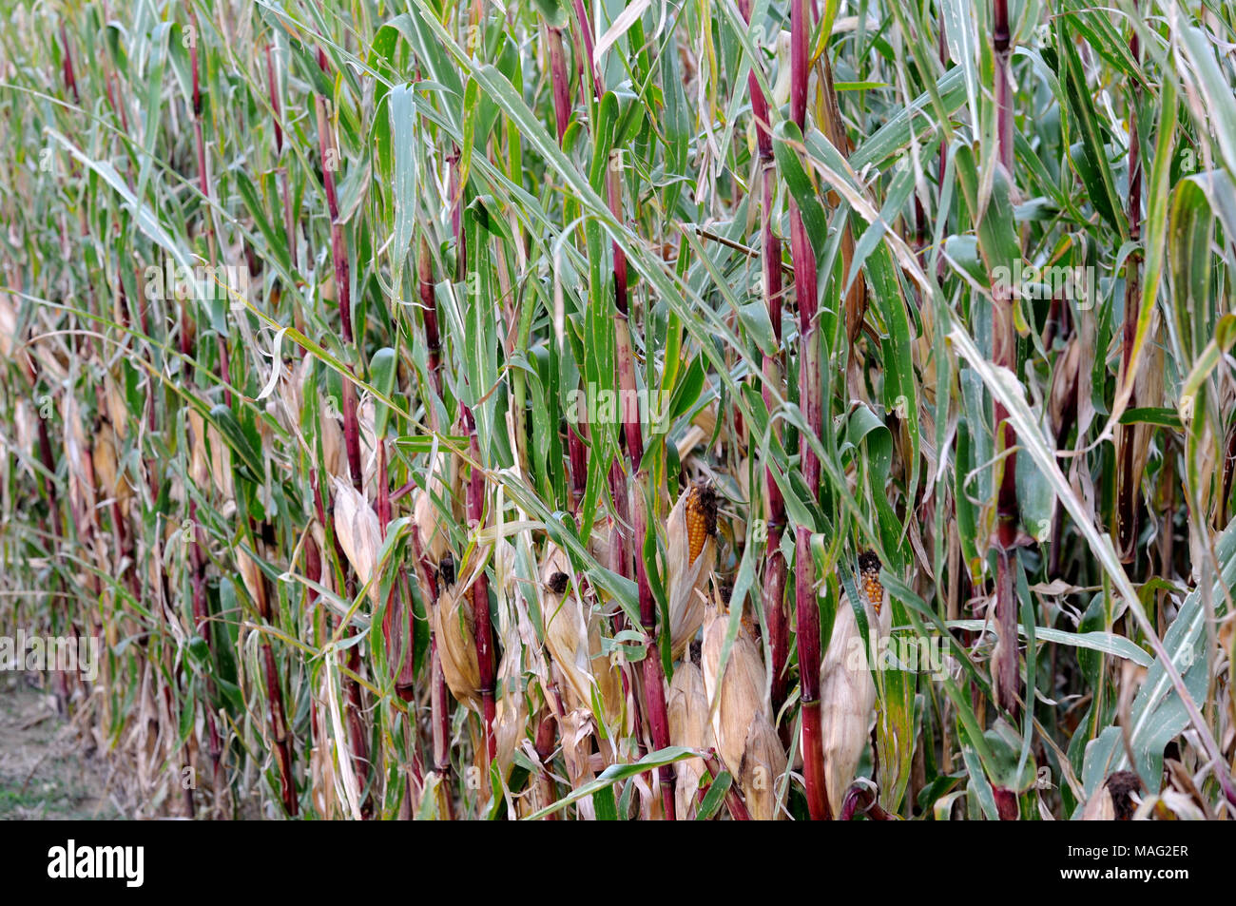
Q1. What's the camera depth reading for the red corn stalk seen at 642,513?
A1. 1.21 m

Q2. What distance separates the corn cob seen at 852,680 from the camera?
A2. 1.12 m

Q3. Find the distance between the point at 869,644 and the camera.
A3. 1.11 m

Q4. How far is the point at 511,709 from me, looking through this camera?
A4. 1.36 m

